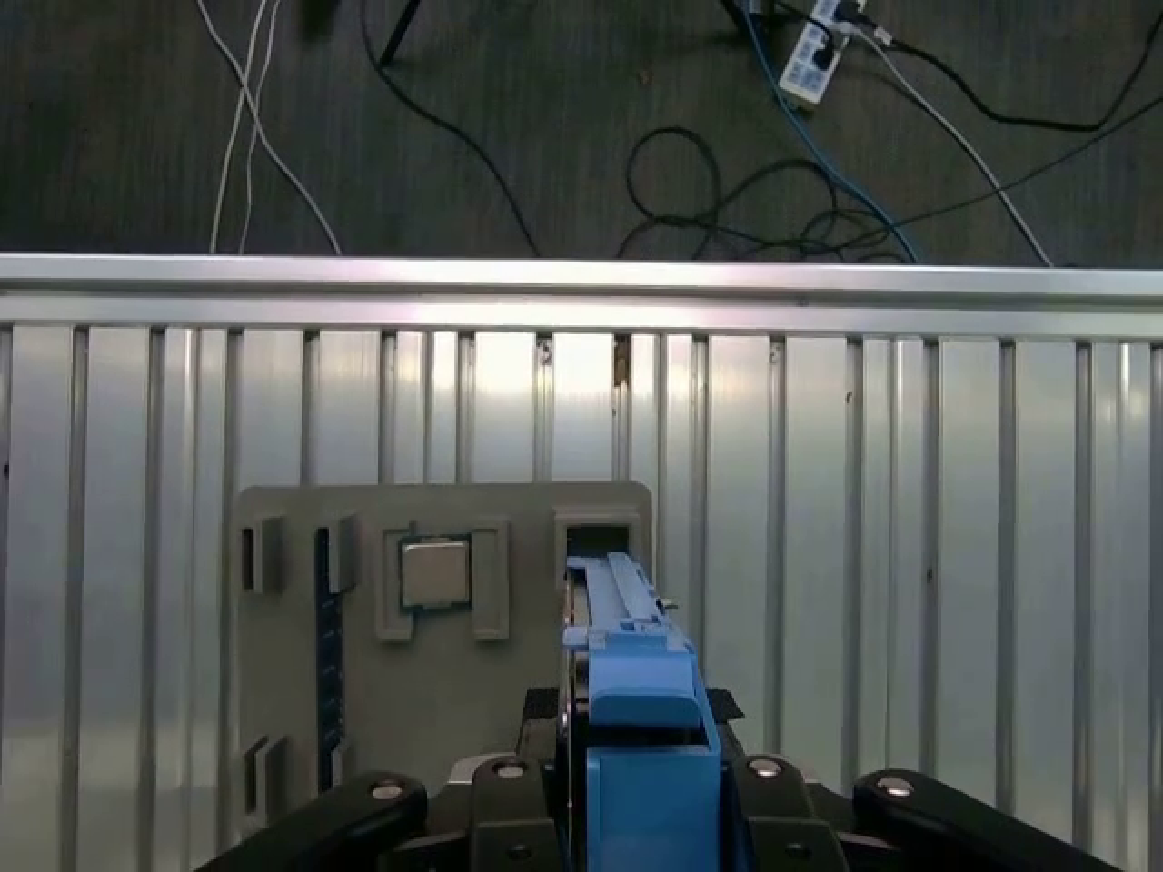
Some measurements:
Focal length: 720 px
Q: How far away does the small square silver chip sit from the point where this was shot?
A: Roughly 35.1 cm.
Q: Planning a pinch grasp on the small square silver chip: how wide is it?
A: Roughly 3.3 cm.
